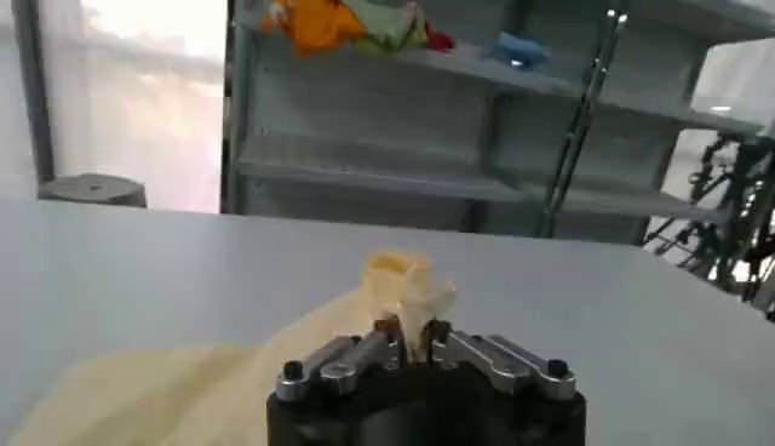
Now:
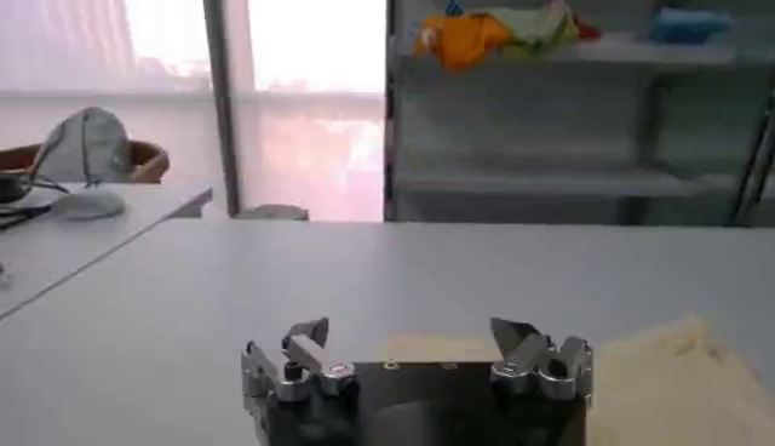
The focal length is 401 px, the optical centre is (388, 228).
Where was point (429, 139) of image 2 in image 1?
[285, 122]
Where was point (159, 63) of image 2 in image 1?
out of view
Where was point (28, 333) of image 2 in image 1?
out of view
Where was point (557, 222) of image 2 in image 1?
[407, 217]
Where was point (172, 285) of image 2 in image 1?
out of view
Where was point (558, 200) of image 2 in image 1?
[409, 196]
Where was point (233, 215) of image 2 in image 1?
[40, 181]
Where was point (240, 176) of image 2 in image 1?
[52, 135]
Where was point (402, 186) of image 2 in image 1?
[243, 168]
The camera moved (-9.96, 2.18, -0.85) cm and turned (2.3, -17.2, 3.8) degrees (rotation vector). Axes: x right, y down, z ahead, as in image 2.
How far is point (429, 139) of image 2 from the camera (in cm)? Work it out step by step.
Same point in image 1: (285, 122)
Lens distortion: small
Without the rotation = (285, 122) rotated by (-2.3, 17.2, -3.8) degrees = (402, 145)
Shift in x = 402 - 429 = -27 px
Pixels from centre = 402 - 388 = 14 px
Depth = (focal length * move right - pixels from centre * move ahead) / shift = (401 * (-9.96) - 14 * (-0.85)) / (-27) = (-3993.96 - (-11.9)) / (-27) = -3982.06 / (-27) = 147.5 cm
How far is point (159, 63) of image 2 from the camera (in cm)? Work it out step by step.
Same point in image 1: out of view, so can't triangulate
Estimated depth ~ 158.6 cm
